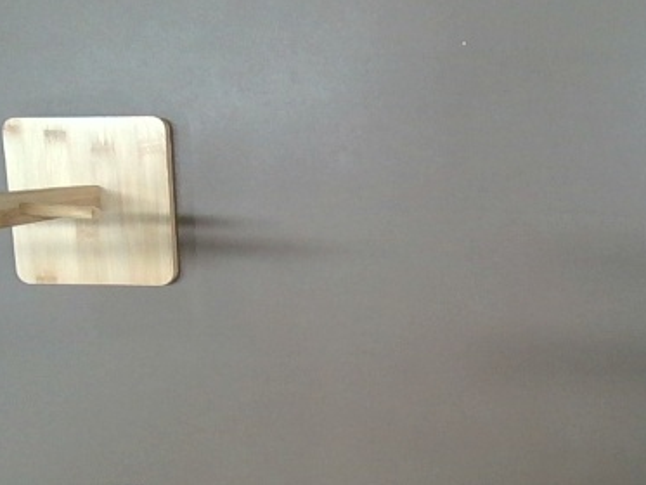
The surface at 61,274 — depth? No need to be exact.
67 cm.
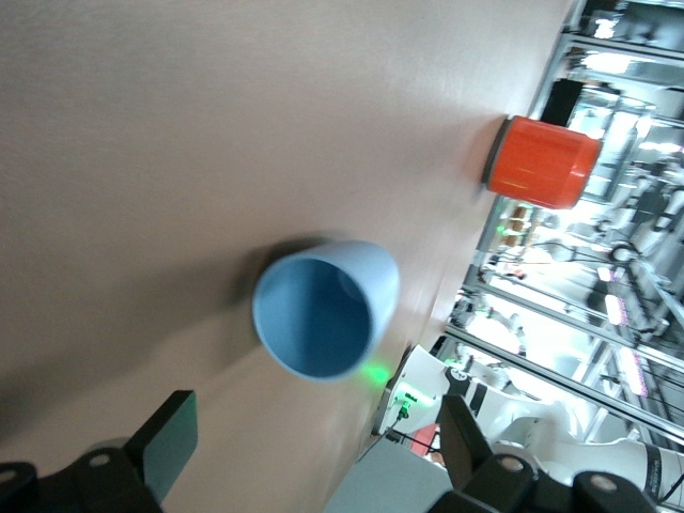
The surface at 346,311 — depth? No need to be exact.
31 cm.
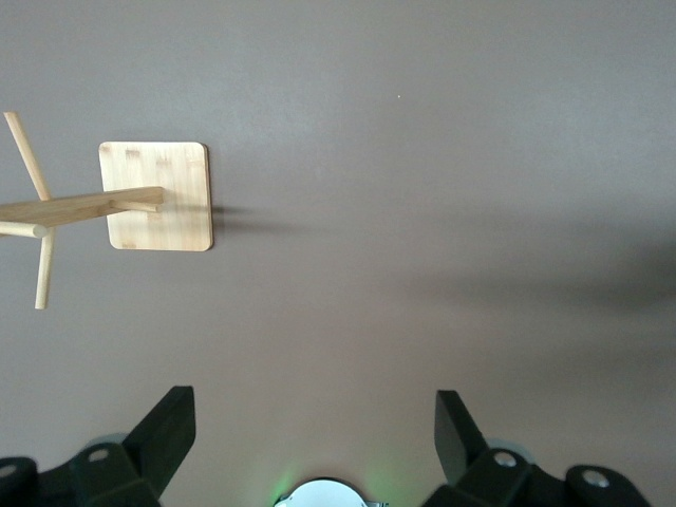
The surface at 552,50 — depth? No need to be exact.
53 cm.
